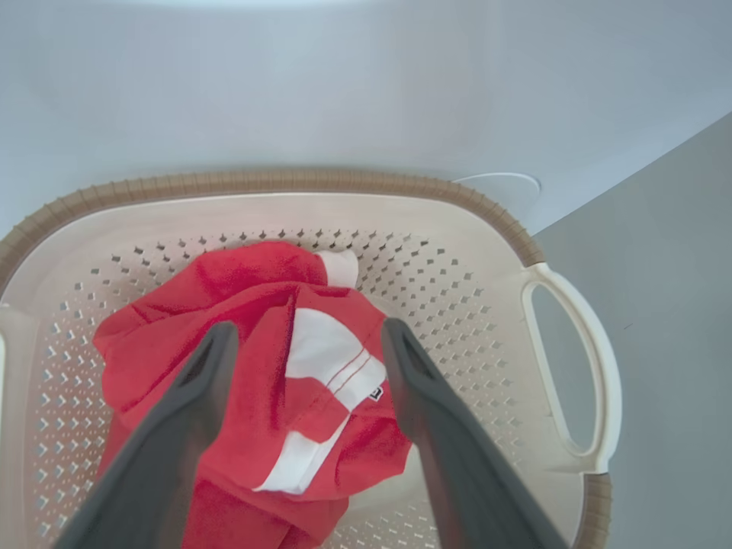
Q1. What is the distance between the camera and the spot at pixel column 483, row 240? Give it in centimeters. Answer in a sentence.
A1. The spot at pixel column 483, row 240 has a depth from the camera of 26.8 centimeters.

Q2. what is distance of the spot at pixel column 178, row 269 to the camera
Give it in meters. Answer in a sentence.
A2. From the viewpoint of this photo, the spot at pixel column 178, row 269 is 0.239 meters away.

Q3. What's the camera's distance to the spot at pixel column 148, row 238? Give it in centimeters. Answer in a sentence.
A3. The distance from the camera to the spot at pixel column 148, row 238 is 21.4 centimeters.

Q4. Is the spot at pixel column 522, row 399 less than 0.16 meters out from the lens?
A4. no

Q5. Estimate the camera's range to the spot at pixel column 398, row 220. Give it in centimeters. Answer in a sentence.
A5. The range from the camera to the spot at pixel column 398, row 220 is 26.1 centimeters.

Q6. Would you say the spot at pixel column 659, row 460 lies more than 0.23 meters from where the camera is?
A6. yes

